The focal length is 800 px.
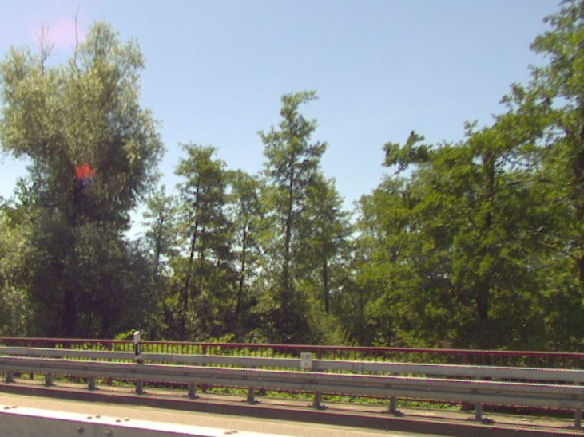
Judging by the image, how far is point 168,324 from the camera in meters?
38.1

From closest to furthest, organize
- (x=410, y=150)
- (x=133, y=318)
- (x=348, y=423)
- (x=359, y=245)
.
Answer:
(x=348, y=423), (x=410, y=150), (x=133, y=318), (x=359, y=245)

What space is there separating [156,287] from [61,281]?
458 cm

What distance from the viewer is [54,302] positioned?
120 feet

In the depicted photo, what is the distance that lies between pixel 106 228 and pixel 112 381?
16939 millimetres

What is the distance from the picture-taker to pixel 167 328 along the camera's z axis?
3739 centimetres

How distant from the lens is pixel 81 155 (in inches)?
1496

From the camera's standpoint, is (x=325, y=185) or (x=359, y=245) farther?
(x=359, y=245)

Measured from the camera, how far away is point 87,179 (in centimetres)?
3820

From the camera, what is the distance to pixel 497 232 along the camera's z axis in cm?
2602

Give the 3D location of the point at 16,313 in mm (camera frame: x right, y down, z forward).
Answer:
(-10725, 3553, 29921)

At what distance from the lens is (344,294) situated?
47.5 metres

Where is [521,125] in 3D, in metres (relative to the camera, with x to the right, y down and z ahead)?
(6.22, -2.45, 24.99)

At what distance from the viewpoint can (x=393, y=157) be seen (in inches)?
1126

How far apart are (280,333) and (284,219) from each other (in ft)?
17.1

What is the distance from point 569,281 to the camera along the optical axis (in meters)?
31.4

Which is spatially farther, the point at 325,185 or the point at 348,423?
the point at 325,185

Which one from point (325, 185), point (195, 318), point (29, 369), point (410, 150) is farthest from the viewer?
point (325, 185)

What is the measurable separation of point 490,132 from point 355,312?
22000mm

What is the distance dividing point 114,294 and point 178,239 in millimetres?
6454

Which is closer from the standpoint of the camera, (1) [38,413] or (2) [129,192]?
(1) [38,413]

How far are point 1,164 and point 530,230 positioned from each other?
2697 centimetres

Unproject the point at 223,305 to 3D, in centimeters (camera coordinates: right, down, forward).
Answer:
(-364, 449, 4307)
